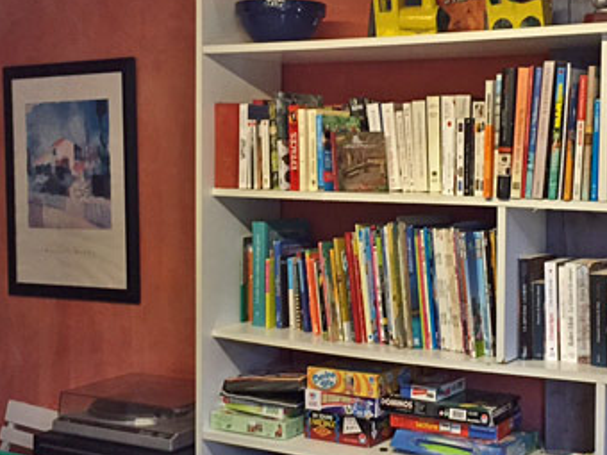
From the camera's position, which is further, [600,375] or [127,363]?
[127,363]

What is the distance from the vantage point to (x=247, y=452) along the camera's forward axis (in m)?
3.42

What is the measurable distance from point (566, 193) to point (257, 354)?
3.89ft

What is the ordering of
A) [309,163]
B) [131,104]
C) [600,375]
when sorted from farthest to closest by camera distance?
[131,104] → [309,163] → [600,375]

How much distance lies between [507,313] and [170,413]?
1139 millimetres

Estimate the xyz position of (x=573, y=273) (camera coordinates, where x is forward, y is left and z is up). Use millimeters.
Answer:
(2734, -674, -116)

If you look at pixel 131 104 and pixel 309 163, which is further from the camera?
pixel 131 104

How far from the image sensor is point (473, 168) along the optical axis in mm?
2848

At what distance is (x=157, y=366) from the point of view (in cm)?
385

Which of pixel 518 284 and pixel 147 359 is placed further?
pixel 147 359

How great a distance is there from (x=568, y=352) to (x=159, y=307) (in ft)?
5.22

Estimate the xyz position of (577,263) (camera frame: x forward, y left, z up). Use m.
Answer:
(2.78, -0.69, -0.09)

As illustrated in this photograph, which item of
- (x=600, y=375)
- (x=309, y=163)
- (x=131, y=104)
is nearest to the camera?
(x=600, y=375)

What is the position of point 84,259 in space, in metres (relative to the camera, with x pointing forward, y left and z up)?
(4.01, 0.79, -0.12)

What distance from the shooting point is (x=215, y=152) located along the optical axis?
3.26 metres

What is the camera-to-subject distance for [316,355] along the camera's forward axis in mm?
3407

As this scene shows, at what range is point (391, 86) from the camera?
3312 mm

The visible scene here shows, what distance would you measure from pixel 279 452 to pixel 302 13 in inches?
49.4

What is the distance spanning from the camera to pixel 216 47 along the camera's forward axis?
3.20m

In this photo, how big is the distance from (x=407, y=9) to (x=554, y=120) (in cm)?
56

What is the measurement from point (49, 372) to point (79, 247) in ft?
1.67

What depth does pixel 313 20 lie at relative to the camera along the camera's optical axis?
3.19 meters

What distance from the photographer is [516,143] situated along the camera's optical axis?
2.75 metres
